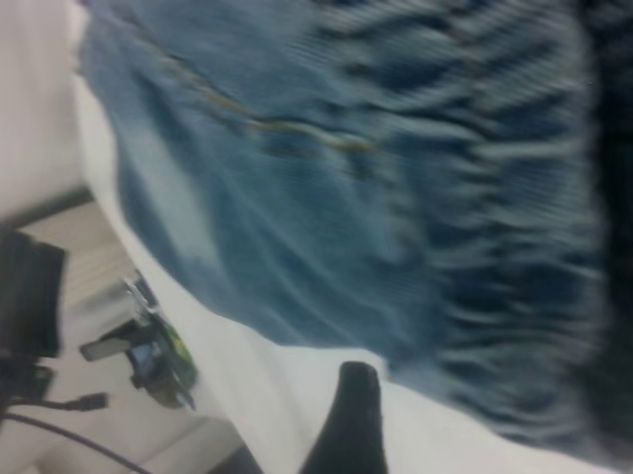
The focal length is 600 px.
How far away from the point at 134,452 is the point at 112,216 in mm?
2693

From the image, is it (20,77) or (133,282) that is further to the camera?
(133,282)

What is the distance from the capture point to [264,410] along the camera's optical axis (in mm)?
703

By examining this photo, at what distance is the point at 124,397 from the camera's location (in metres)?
3.259

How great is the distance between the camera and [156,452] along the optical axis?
130.67 inches

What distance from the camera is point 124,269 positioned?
1.136 metres

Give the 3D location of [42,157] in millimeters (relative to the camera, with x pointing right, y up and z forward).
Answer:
(-400, 126, 902)

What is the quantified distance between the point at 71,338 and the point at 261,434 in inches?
94.59

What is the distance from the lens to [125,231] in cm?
91.4

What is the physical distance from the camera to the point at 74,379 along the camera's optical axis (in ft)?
10.375

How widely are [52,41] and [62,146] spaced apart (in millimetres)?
268

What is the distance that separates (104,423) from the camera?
10.593 ft

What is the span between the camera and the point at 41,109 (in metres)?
0.781

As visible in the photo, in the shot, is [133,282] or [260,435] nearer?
[260,435]

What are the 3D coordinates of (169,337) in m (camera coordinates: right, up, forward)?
(-0.511, -0.343, 2.172)

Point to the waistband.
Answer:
(494,197)

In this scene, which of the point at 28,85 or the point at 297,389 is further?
the point at 28,85

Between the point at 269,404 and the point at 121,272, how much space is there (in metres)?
0.578
